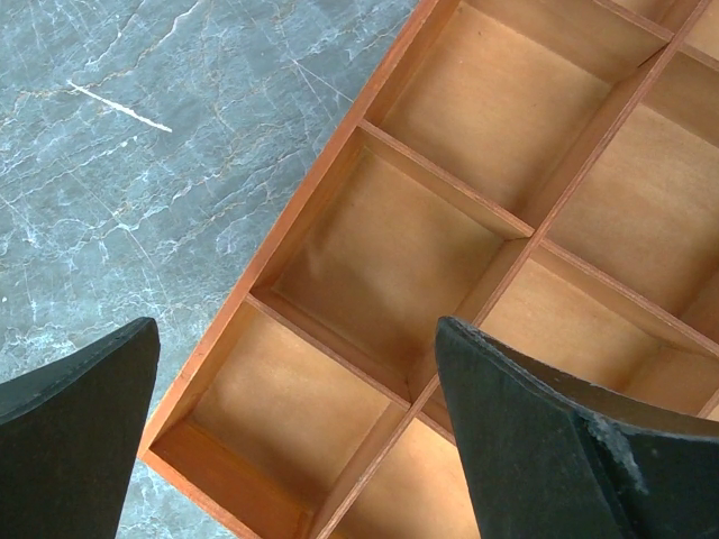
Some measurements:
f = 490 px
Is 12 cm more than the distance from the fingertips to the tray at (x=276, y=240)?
Yep
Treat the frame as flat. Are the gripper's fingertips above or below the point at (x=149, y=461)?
Above
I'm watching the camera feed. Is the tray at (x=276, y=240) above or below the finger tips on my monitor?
Above
